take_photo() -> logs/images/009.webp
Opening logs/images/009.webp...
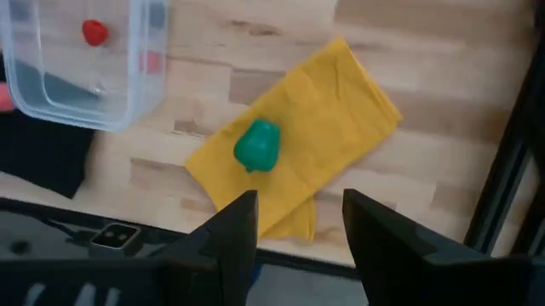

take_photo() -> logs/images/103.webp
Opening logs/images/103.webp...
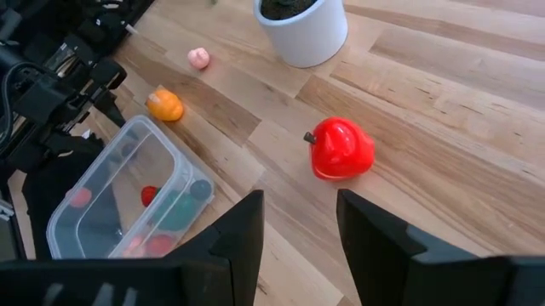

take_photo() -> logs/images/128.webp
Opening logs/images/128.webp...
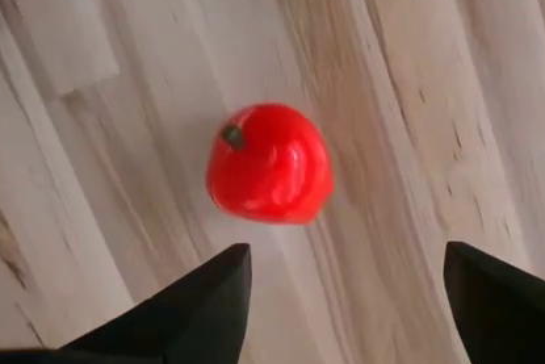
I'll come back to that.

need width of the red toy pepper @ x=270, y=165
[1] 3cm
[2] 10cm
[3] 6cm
3
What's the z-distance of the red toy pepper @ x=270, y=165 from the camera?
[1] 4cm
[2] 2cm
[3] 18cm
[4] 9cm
3
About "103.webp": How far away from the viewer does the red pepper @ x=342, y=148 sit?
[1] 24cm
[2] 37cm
1
